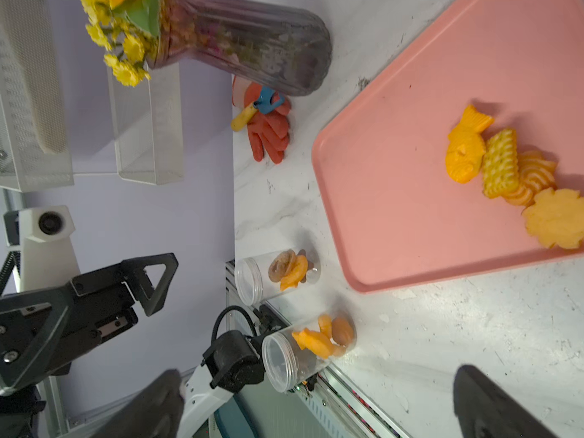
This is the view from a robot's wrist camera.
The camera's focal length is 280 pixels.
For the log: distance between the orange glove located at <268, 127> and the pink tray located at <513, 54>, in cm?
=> Best guess: 37.2 cm.
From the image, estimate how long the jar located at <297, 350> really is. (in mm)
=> around 135 mm
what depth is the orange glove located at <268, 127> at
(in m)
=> It's 0.508 m away.
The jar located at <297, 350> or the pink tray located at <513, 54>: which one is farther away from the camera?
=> The jar sits farther back.
